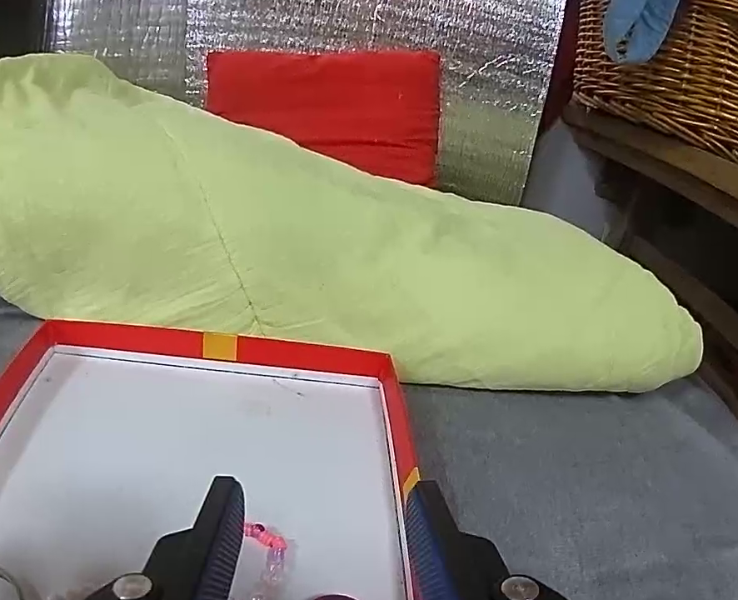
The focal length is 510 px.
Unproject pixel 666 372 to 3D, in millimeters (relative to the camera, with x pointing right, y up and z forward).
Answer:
(278, -58, 416)

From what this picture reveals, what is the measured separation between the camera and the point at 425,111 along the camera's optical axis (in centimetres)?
85.8

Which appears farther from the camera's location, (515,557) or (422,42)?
(422,42)

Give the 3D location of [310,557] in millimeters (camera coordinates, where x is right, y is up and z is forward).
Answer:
(-29, -132, 238)

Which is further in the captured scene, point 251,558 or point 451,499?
point 451,499

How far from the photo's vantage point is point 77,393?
1.021 ft

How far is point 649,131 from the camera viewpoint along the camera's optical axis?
637 millimetres

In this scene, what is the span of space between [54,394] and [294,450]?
176 millimetres

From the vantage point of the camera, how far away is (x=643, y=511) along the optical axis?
1.029ft

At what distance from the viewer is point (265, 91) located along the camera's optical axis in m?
0.83

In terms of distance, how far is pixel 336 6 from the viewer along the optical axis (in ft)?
2.71

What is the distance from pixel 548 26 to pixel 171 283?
813mm

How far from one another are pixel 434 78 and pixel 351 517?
805 millimetres

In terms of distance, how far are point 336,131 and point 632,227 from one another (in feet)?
2.09

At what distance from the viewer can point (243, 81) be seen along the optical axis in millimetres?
830

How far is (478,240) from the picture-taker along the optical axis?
1.442ft

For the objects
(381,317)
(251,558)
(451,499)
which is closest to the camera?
(251,558)
